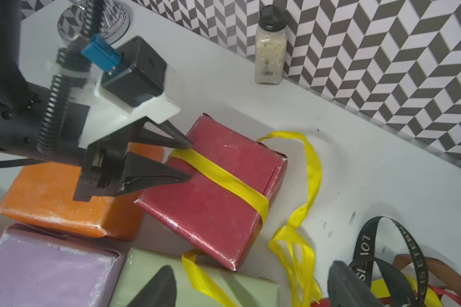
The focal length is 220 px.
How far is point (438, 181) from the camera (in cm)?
35.7
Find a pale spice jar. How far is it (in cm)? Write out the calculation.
Position in the image: (272, 22)
Opposite edges: (255, 44), (286, 45)
Apparent size = sqrt((286 - 255)**2 + (45 - 44)**2) = 31 px
Actual size ~ 5.1 cm
Distance from the camera = focal length * actual size / apparent size = 220 * 5.1 / 31 = 36.2 cm
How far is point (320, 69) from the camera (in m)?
0.41
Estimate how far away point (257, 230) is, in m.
0.27
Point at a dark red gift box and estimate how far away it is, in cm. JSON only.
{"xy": [203, 212], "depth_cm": 25.5}
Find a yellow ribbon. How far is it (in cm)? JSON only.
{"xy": [300, 268], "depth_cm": 29.5}
